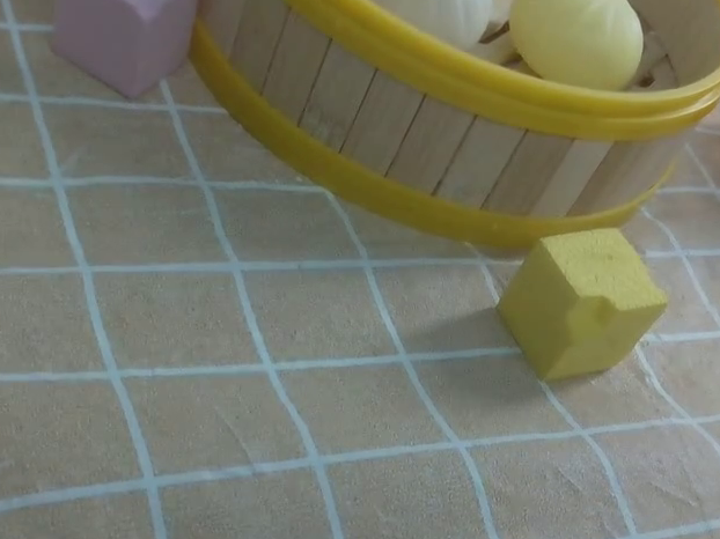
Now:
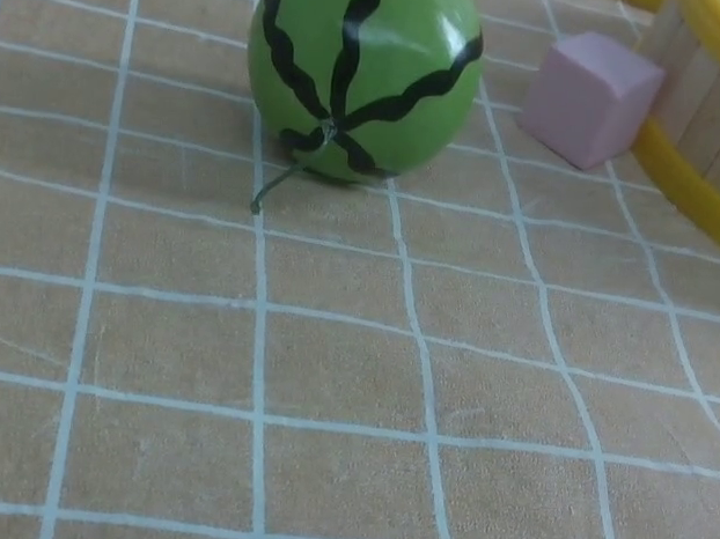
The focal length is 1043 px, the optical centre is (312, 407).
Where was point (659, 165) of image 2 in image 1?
[217, 80]
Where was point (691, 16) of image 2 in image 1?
out of view
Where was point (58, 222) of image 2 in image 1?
out of view
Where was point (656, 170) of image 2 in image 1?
[216, 85]
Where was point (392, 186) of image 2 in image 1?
out of view
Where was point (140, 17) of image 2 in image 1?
out of view
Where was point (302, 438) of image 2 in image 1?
out of view
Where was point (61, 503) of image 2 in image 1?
out of view
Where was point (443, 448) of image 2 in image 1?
out of view
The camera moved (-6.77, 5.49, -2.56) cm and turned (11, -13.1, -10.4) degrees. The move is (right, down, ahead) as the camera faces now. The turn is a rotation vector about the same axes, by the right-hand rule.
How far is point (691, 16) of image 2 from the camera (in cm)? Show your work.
In image 1: out of view, so can't triangulate
Estimated depth ~ 40.0 cm
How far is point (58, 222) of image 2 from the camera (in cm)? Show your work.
In image 1: out of view, so can't triangulate
Estimated depth ~ 30.0 cm
